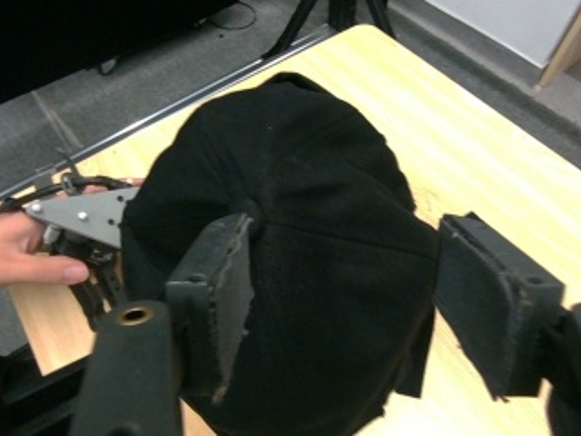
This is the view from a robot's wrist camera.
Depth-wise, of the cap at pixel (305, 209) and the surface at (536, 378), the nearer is the surface at (536, 378).
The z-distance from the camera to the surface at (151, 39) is 152.4 cm.
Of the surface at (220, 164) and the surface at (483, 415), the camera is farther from the surface at (483, 415).
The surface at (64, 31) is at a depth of 129.3 cm.
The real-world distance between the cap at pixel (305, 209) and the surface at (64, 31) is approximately 148.3 cm.
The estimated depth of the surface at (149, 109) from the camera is 143.7 cm.
